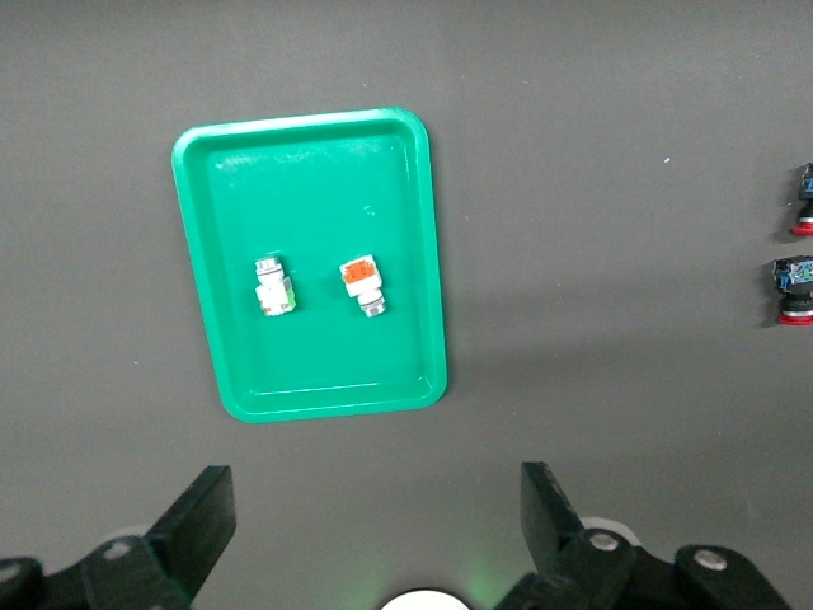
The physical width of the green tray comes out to 0.261 m.
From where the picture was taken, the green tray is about 0.535 m away.
